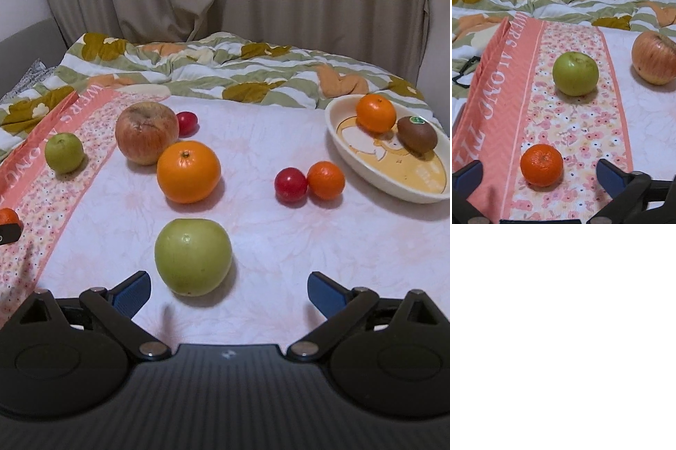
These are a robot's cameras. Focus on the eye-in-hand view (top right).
Question: How much jaw opening does the green apple at (575, 74) require? I need it in inches. A rough figure will do.
Answer: Around 2 inches.

Question: Exceeds 0.6 inches in width: the small mandarin at (542, 164)?
Answer: Yes.

Question: Farther one, the small mandarin at (542, 164) or the green apple at (575, 74)?
Answer: The green apple.

Question: Could you tell me how far apart the small mandarin at (542, 164) and the green apple at (575, 74) really are? I need it in inches. A rough figure will do.
Answer: Around 4 inches.

